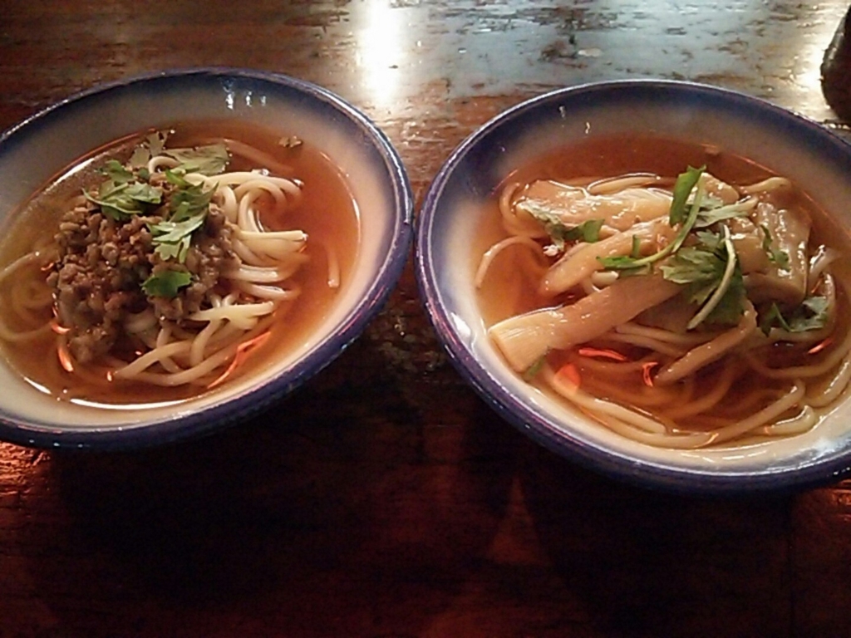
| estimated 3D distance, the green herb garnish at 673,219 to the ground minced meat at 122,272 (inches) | 8 |
